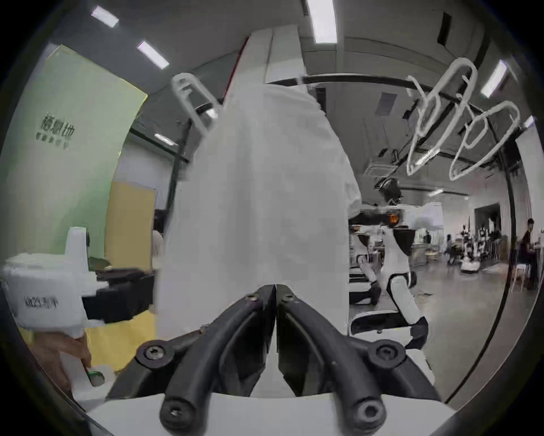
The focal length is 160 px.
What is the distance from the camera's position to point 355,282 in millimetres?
2181

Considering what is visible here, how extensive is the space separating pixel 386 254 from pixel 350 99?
3570 millimetres

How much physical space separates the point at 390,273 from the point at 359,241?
4.160 feet

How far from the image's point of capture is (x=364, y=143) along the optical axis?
12.461 feet

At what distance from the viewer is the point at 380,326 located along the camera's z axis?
3.128 feet

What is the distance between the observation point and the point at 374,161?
162.22 inches

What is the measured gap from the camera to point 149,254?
1007 millimetres

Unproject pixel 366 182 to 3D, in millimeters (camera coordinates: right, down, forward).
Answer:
(3203, -1221, 4744)

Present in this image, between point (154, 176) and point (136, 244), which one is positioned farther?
point (154, 176)

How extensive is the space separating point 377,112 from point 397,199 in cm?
339.5

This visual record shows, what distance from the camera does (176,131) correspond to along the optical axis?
411.2 centimetres

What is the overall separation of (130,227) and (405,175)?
6.20 meters

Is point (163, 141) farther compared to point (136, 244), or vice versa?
point (163, 141)

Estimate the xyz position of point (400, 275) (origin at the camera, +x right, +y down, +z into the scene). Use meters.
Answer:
(0.930, 0.412, 0.875)

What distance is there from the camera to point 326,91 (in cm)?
269.3

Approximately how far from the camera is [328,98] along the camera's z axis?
288.3cm

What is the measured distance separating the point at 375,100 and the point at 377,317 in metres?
4.07

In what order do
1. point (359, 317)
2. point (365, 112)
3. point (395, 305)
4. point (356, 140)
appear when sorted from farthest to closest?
point (356, 140), point (365, 112), point (359, 317), point (395, 305)

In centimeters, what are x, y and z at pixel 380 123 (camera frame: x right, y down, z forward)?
(279.9, -242.2, 303.7)

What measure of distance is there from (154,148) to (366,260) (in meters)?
6.18

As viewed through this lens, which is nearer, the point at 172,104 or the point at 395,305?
the point at 395,305

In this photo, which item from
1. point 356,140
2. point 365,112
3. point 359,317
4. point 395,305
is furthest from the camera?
point 356,140

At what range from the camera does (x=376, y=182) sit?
4589 mm
